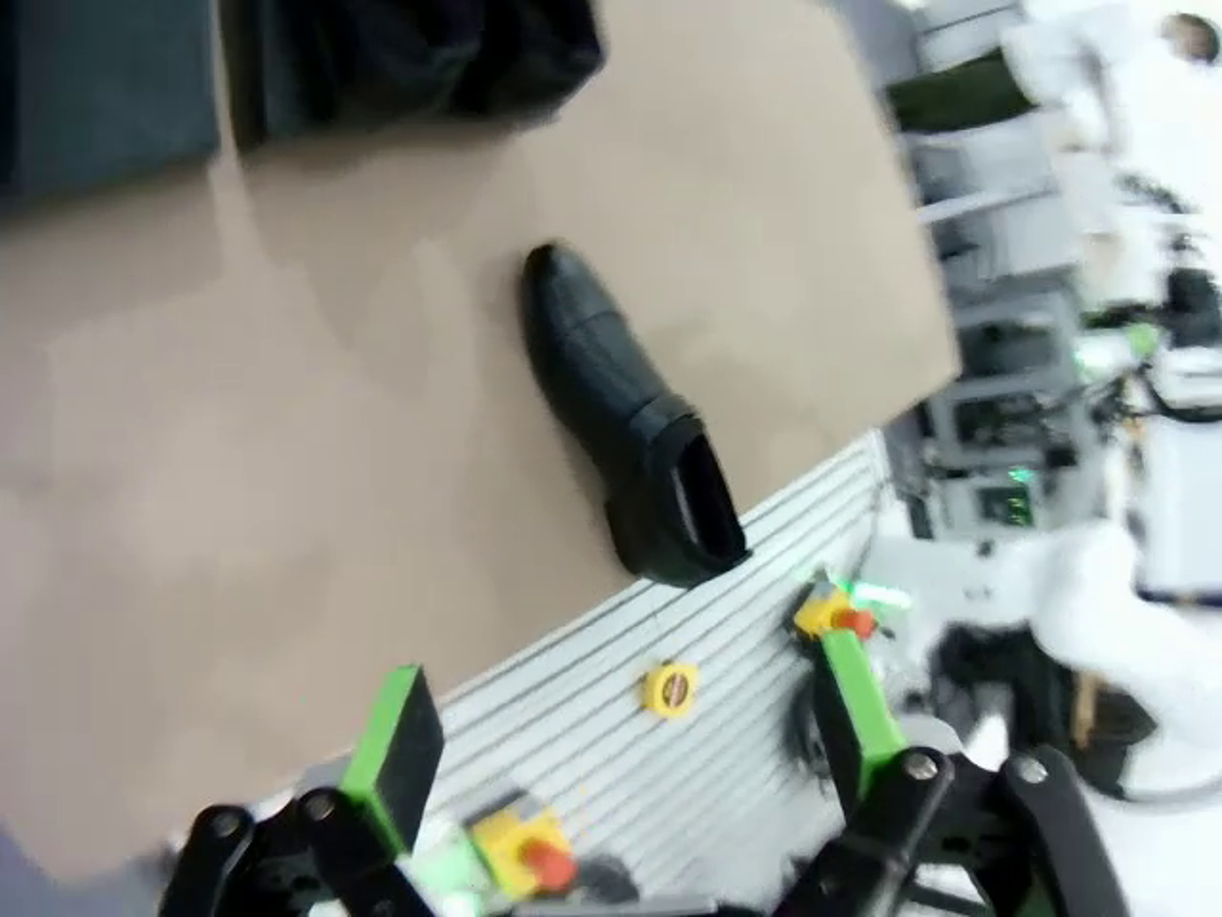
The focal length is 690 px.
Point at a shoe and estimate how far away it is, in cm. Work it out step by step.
Pixel: (676, 533)
Edge pixels: (547, 245), (703, 581)
Apparent size = √((703 − 547)² + (581 − 245)²) = 370 px
Actual size ≈ 26.4 cm
Distance from the camera = focal length × actual size / apparent size = 690 × 26.4 / 370 = 49.2 cm
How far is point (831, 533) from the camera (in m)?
0.954
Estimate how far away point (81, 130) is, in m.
0.248
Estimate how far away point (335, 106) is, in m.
0.334
